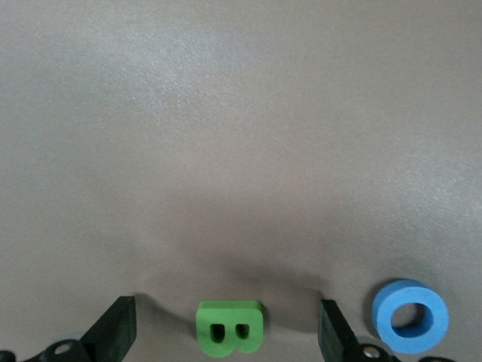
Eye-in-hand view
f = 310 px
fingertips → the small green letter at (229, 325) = 0.9 inches
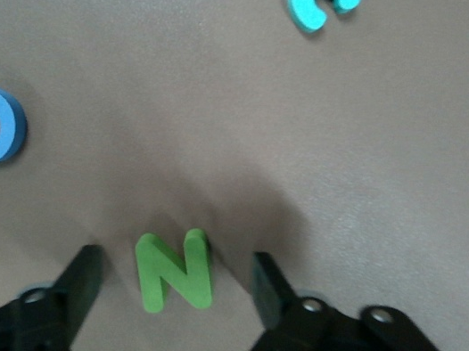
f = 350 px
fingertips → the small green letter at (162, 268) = 1.0 inches
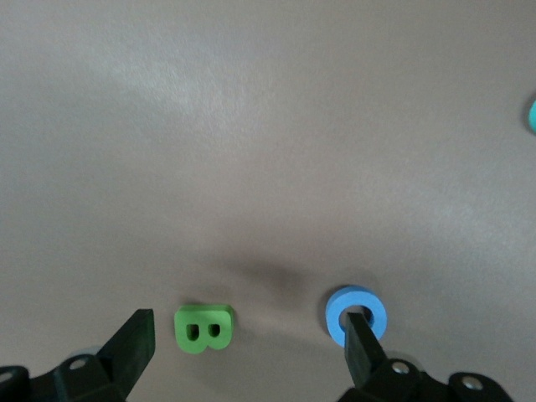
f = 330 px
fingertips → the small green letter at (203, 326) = 1.1 inches
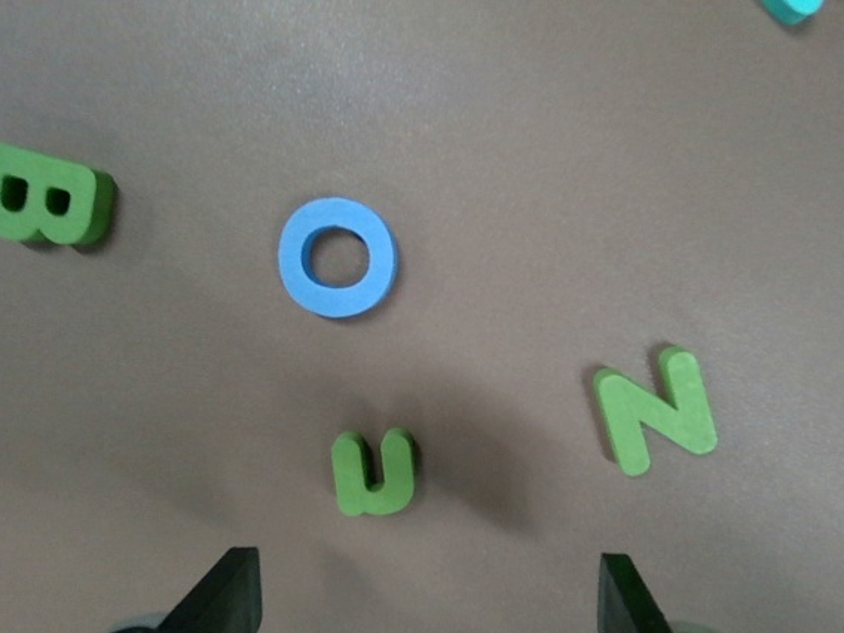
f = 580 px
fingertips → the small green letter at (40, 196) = 5.9 inches
